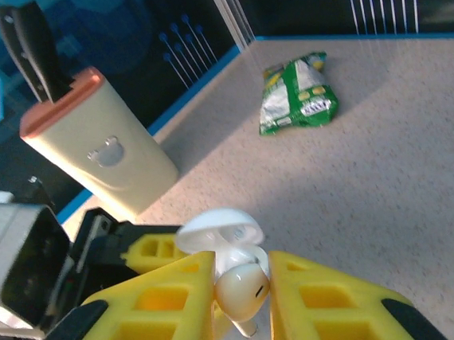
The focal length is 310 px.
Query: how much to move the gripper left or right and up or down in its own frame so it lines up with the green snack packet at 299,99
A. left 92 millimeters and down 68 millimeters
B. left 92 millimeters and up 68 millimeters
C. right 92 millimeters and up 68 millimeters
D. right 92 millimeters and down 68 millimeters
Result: D
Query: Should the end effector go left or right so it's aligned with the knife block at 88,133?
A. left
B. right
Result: A
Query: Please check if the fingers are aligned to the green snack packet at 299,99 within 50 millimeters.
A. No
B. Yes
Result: A
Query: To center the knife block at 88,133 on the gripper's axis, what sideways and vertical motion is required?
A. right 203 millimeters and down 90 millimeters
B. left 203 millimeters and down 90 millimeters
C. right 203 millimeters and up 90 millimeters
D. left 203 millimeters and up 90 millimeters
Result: B
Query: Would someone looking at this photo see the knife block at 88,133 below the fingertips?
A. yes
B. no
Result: B
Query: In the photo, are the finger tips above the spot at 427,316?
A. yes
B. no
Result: A
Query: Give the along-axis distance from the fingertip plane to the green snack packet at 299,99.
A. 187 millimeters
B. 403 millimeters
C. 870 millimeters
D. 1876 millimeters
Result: B
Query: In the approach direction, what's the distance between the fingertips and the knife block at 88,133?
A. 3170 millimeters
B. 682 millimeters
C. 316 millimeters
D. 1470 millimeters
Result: C
